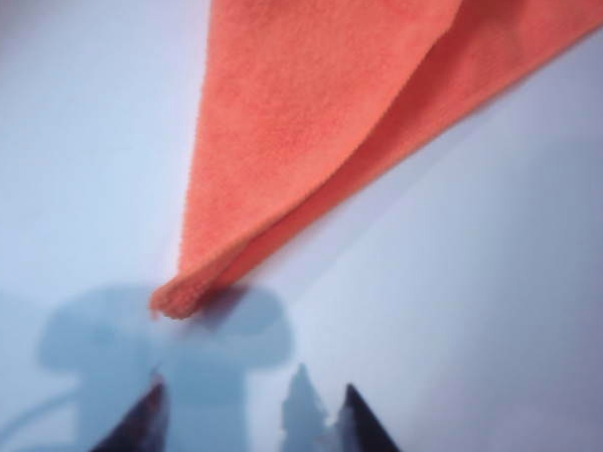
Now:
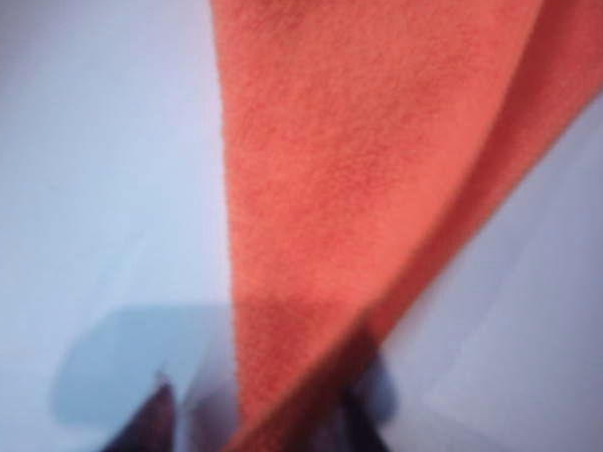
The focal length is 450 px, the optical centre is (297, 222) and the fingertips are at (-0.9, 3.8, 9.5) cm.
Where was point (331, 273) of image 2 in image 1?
[256, 197]
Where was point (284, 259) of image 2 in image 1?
[227, 182]
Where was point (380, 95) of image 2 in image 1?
[314, 86]
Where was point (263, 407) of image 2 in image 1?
[194, 264]
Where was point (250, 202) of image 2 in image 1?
[213, 140]
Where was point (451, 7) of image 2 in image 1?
[379, 35]
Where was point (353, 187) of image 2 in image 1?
[283, 144]
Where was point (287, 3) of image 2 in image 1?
[264, 7]
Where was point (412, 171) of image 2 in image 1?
[325, 142]
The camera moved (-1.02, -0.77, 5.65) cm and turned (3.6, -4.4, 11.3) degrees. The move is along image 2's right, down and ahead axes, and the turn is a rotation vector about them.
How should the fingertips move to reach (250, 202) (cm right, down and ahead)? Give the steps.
Same point in image 1: (213, 140)
Lens distortion: small, but the parallax is too slight for a reliable depth
Depth ≈ 12.3 cm
Right of the camera = (x - centre x) * depth / focal length = (250 - 297) * 12.3 / 450 = -1.3 cm
Down from the camera = (y - centre y) * depth / focal length = (202 - 222) * 12.3 / 450 = -0.5 cm
Offset = (right, down, depth) - fingertips = (-1.3, -0.5, 12.3) - (-0.9, 3.8, 9.5) = (-0.4, -4.3, 2.8) cm
Between the fingers? no
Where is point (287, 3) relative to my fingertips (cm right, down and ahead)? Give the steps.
Same point in image 1: (264, 7)
Lens distortion: small
With the camera's turn undone = (264, 7) rotated by (-3.6, 4.4, -11.3) degrees = (261, 49)
Parallax in y = 49 - 3 = 46 px
Pixels from centre = 49 - 222 = -173 px
Depth = (focal length * move down - pixels from centre * move ahead) / parallax = (450 * (-0.77) - (-173) * 5.65) / 46 = (-346.5 - (-977.45)) / 46 = 630.95 / 46 = 13.7 cm
Right of the camera = (x - centre x) * depth / focal length = (287 - 297) * 13.7 / 450 = -0.3 cm
Down from the camera = (y - centre y) * depth / focal length = (3 - 222) * 13.7 / 450 = -6.7 cm
Offset = (right, down, depth) - fingertips = (-0.3, -6.7, 13.7) - (-0.9, 3.8, 9.5) = (0.6, -10.5, 4.2) cm
Between the fingers? no
